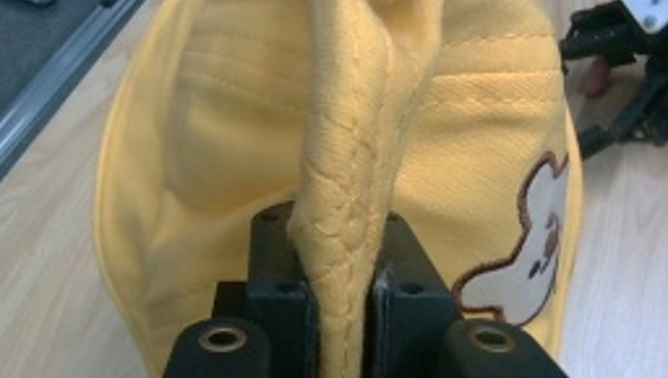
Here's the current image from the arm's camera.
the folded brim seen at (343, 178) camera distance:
3.2 inches
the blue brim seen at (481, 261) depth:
no blue brim in this image
